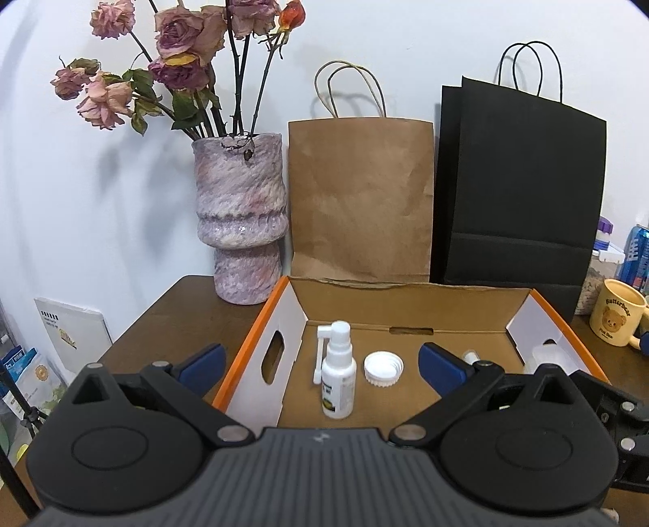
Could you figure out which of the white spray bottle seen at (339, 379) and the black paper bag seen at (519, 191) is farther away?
The black paper bag.
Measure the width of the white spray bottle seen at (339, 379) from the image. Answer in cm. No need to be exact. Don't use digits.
Three centimetres.
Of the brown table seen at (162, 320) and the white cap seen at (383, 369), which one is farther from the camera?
The brown table.
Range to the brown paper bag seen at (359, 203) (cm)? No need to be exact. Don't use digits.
Forty-one centimetres.
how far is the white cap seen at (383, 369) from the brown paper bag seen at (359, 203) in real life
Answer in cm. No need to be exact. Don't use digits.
Twenty-two centimetres.
